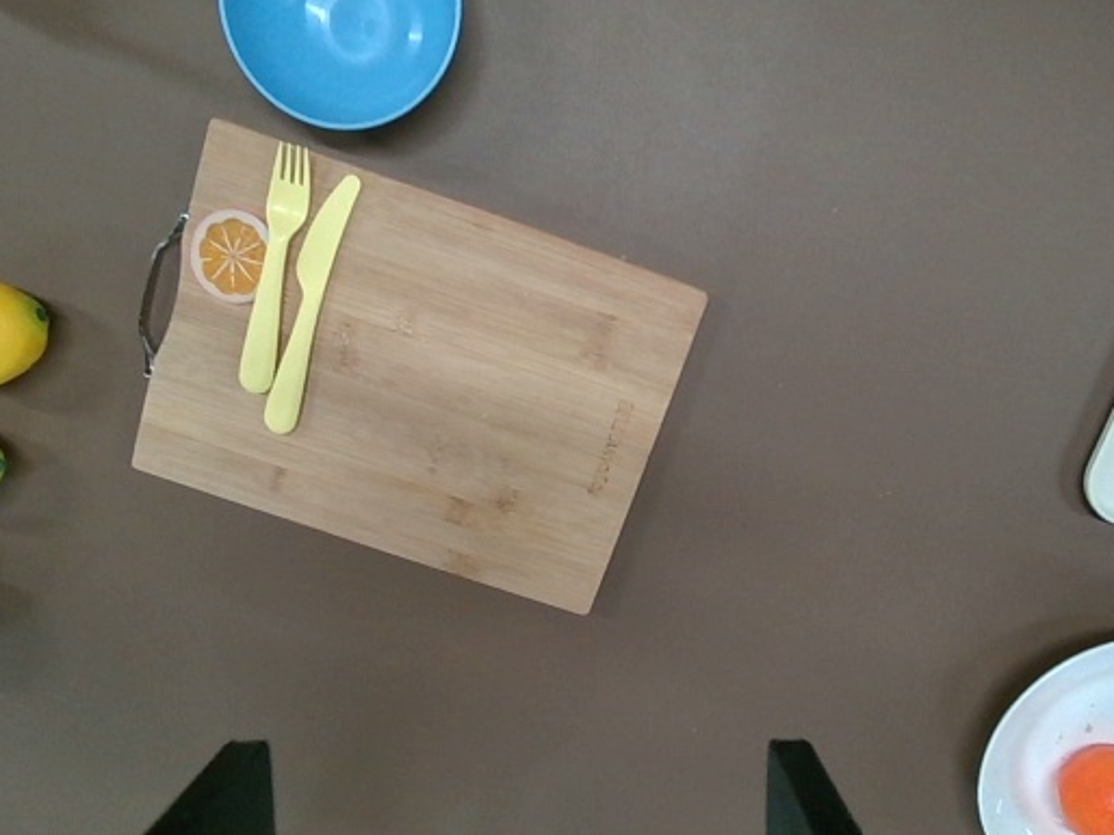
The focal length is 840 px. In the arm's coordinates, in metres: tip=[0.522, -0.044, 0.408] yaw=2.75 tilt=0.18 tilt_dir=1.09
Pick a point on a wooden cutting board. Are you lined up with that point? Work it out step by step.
Wooden cutting board: at (497, 365)
Spot straight below the gripper: (568, 372)
Error right in the image ~ -0.047 m
Error up in the image ~ 0.006 m
Image right, in the arm's axes = (cos(yaw), sin(yaw)) = (cos(2.75), sin(2.75)) = (-0.924, 0.382)
Image up, in the arm's axes = (-sin(yaw), cos(yaw)) = (-0.382, -0.924)
Move = error right * image right + error up * image up = -0.047 * (-0.924, 0.382) + 0.006 * (-0.382, -0.924) = (0.041, -0.023) m
Target = tip + move = (0.522, -0.044) + (0.041, -0.023) = (0.563, -0.067) m
Length of the move = sqrt(0.041**2 + (-0.023)**2) = 0.047 m
Lined up (within 0.02 m)? 0.047 >= 0.02, so no
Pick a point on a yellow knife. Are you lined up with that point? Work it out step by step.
Yellow knife: at (324, 235)
Spot straight below the gripper: (568, 372)
Error right in the image ~ -0.151 m
Error up in the image ~ 0.091 m
Image right, in the arm's axes = (cos(yaw), sin(yaw)) = (cos(2.75), sin(2.75)) = (-0.924, 0.382)
Image up, in the arm's axes = (-sin(yaw), cos(yaw)) = (-0.382, -0.924)
Move = error right * image right + error up * image up = -0.151 * (-0.924, 0.382) + 0.091 * (-0.382, -0.924) = (0.105, -0.142) m
Target = tip + move = (0.522, -0.044) + (0.105, -0.142) = (0.627, -0.186) m
Length of the move = sqrt(0.105**2 + (-0.142)**2) = 0.177 m
Lined up (within 0.02 m)? 0.177 >= 0.02, so no
